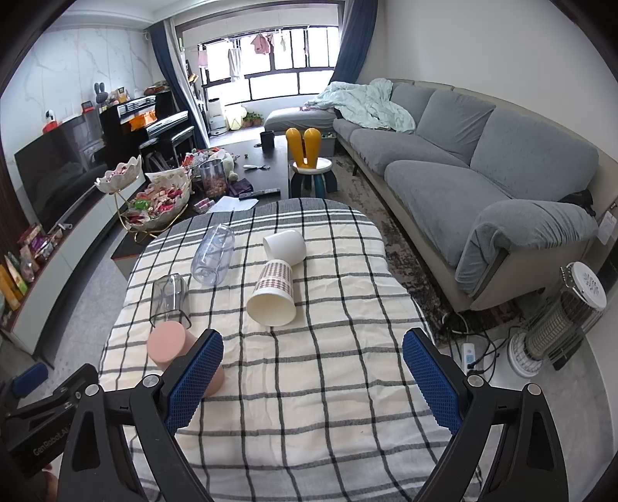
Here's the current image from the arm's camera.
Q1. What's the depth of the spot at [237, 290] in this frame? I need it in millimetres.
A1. 422 mm.

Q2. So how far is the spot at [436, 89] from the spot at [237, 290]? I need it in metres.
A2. 2.213 m.

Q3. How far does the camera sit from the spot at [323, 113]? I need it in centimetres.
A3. 218.8 cm.

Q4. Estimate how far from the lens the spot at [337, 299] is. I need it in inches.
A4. 15.7 in.

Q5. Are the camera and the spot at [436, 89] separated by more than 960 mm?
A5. Yes.

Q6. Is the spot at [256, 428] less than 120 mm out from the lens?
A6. No.

